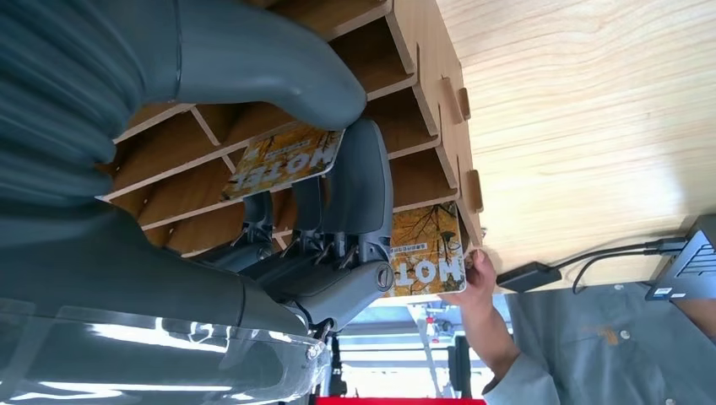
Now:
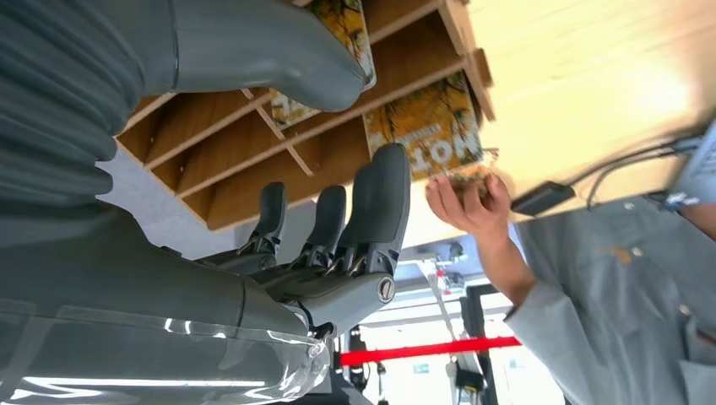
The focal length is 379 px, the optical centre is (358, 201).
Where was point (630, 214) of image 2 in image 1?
[619, 295]
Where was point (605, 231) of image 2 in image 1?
[593, 310]
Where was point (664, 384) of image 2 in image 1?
out of view
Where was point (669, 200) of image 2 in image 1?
[656, 292]
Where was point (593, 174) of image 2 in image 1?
[580, 261]
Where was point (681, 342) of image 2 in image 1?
out of view
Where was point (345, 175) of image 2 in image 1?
hidden
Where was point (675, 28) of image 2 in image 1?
[659, 146]
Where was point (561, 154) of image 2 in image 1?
[551, 240]
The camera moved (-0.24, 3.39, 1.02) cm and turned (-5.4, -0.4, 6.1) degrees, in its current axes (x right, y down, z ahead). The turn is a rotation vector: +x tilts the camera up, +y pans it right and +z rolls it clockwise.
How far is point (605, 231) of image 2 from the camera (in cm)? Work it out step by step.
In image 1: (593, 310)
Lens distortion: small
With the camera's turn undone = (593, 310) rotated by (5.4, 0.4, -6.1) degrees = (600, 248)
Parallax in y = 248 − 231 = 17 px
Pixels from centre = 248 − 201 = 47 px
Depth = (focal length × move down − pixels from centre × move ahead) ÷ parallax = (379 × 3.39 − 47 × 1.02) ÷ 17 = (1284.81 − 47.94) ÷ 17 = 1236.87 ÷ 17 = 72.8 cm
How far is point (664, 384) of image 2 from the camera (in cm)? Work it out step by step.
In image 1: out of view, so can't triangulate
Estimated depth ≈ 58.2 cm
